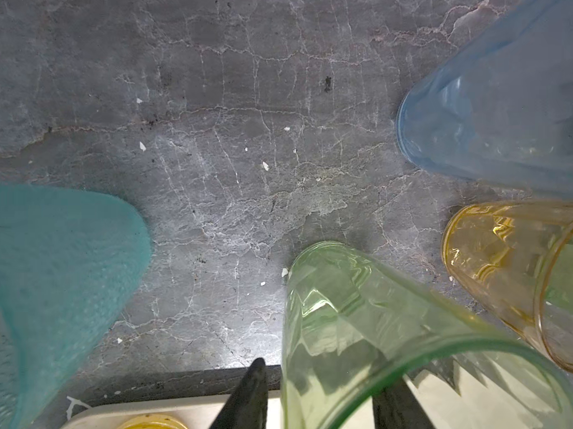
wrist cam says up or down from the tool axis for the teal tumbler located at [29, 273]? up
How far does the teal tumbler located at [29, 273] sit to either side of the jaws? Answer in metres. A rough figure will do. 0.08 left
